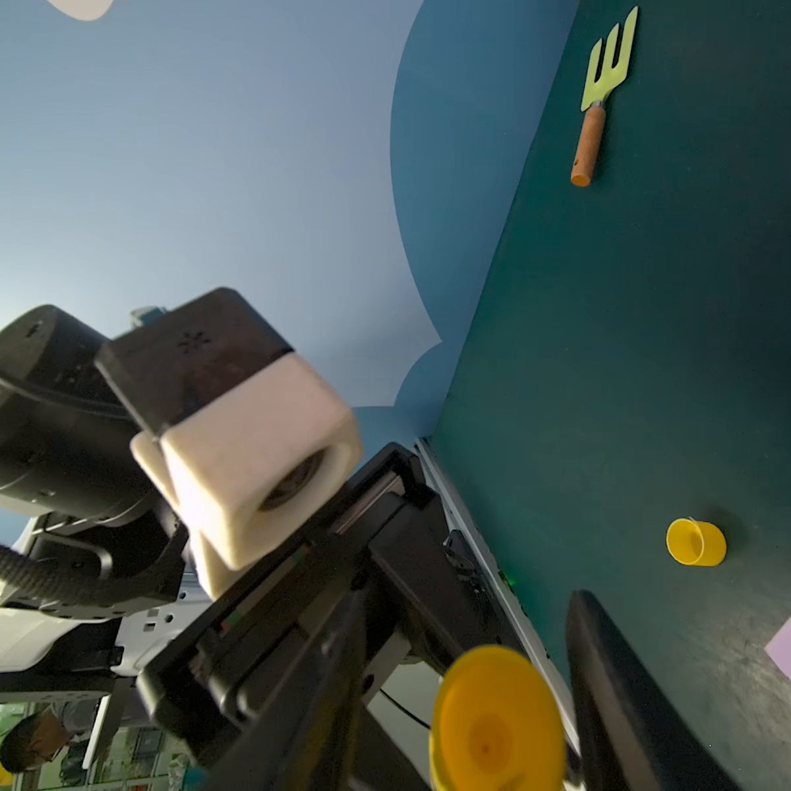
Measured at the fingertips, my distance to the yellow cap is 24.7 cm.
